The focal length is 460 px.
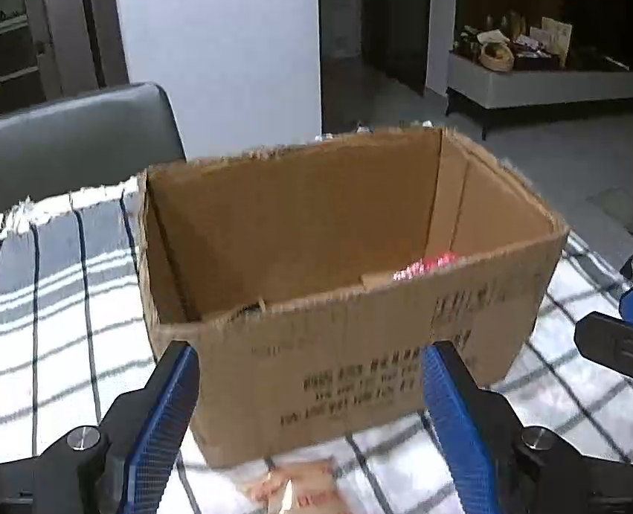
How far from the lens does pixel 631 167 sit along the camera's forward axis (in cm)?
205.3

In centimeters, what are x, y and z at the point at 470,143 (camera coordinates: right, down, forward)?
(11.4, -8.3, 31.8)

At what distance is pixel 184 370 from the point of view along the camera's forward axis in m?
0.11

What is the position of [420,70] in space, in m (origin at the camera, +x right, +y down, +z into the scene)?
(0.680, -1.202, 2.735)

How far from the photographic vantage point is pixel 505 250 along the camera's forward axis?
223 mm

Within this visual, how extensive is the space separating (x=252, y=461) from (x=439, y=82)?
8.917ft

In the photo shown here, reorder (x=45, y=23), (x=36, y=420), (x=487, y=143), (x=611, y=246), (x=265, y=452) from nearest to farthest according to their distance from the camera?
(x=265, y=452)
(x=36, y=420)
(x=45, y=23)
(x=611, y=246)
(x=487, y=143)

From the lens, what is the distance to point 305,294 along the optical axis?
40.3 centimetres

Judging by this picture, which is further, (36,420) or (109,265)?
(109,265)

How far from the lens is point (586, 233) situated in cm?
163.3

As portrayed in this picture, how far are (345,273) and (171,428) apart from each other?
313mm

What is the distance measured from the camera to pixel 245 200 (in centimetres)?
32.3

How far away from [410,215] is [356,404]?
0.580 feet

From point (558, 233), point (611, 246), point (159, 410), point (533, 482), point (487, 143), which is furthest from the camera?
point (487, 143)

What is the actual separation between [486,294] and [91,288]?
371mm

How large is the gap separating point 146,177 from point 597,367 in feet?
1.27

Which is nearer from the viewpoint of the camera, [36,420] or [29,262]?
[36,420]

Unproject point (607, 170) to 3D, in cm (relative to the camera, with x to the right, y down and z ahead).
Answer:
(153.3, -43.4, 202.5)

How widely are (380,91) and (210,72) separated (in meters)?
1.82

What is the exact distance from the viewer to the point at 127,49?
1.13 m

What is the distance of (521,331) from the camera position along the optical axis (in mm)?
284

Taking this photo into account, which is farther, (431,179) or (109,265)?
(109,265)

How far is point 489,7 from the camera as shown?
7.157ft
